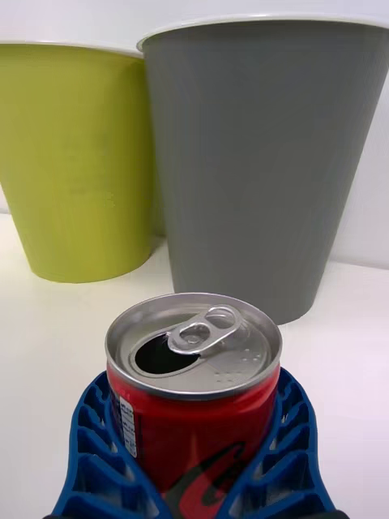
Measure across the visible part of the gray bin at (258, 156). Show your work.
Physical size ≈ 16.0 cm
Edge pixels: (159, 172), (354, 172)
Size in pixels = 354 - 159 = 195 px
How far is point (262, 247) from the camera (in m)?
0.254
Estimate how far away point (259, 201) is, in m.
0.234
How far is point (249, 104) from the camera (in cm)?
19.8
